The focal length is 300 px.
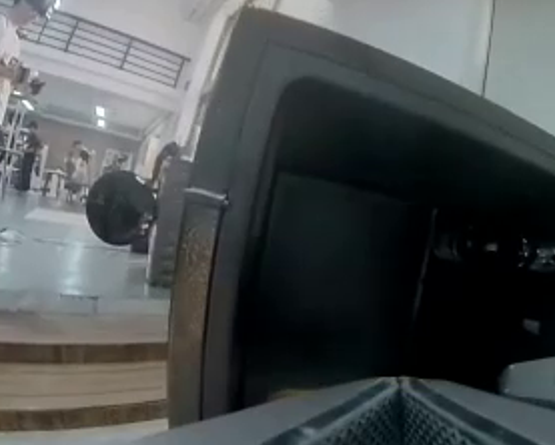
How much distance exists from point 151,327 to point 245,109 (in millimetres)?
1879

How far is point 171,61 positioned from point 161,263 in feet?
19.400

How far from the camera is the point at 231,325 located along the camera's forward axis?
0.198 metres

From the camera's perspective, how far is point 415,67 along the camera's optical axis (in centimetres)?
19.2

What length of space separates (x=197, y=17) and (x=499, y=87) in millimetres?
7337

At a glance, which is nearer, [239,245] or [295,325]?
[239,245]

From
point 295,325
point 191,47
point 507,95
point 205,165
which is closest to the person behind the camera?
point 205,165

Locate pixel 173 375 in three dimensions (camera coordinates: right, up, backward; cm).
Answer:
(-7.4, -9.8, -19.9)

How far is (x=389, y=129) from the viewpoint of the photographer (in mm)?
232

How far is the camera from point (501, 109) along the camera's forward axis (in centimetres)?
19.6

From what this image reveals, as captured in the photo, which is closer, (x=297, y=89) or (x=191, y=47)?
(x=297, y=89)

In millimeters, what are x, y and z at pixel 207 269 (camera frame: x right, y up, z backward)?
(-43, -28, -194)

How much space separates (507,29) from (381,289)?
71.01 inches

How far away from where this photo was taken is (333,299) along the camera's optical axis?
54.9cm

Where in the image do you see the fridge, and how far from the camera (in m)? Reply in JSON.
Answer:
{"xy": [359, 265], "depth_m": 0.548}

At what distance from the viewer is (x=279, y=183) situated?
51.9cm

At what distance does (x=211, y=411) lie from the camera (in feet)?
0.654

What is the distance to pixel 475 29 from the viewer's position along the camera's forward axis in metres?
1.290
